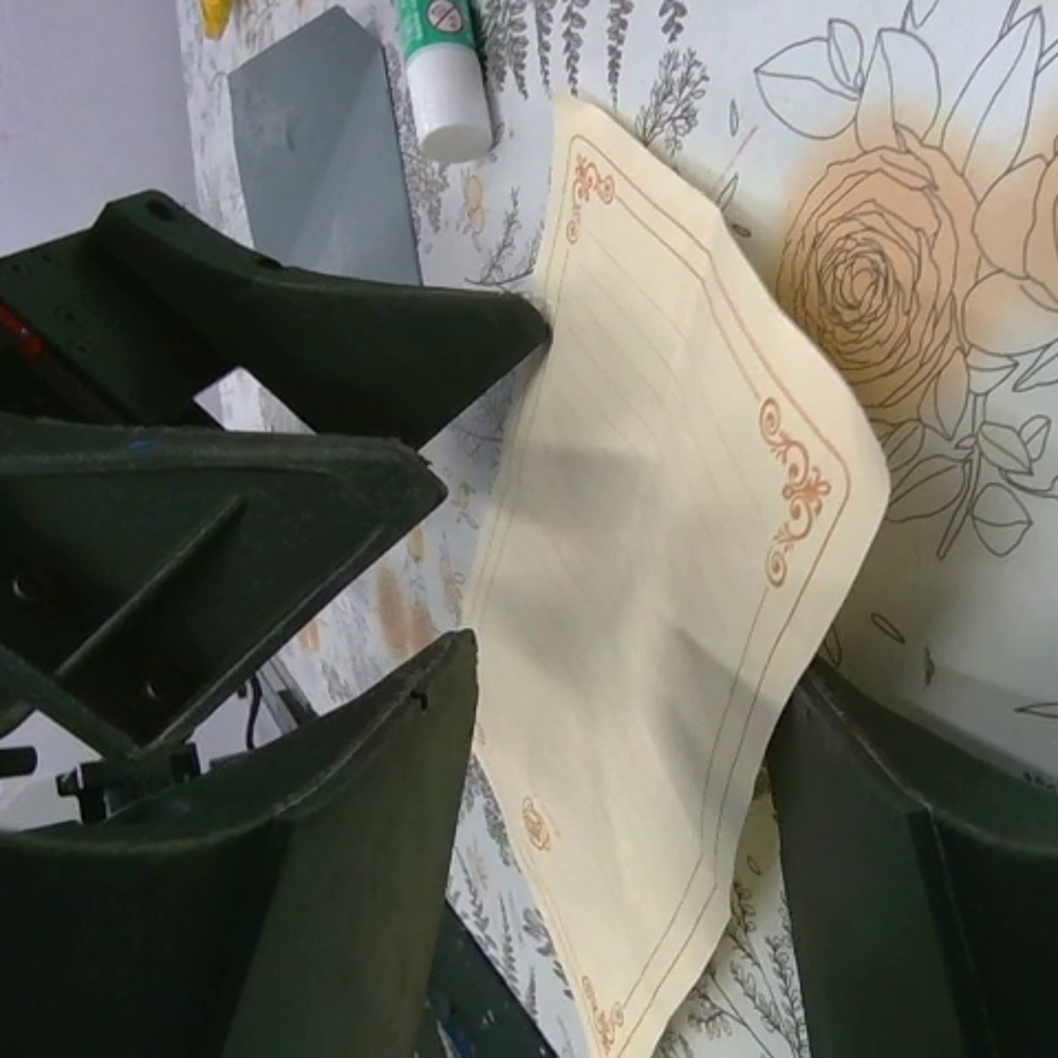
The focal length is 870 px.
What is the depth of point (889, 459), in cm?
13.3
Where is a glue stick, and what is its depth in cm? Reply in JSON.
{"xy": [439, 54], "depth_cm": 22.1}
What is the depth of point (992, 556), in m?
0.120
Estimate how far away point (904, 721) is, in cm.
10.4
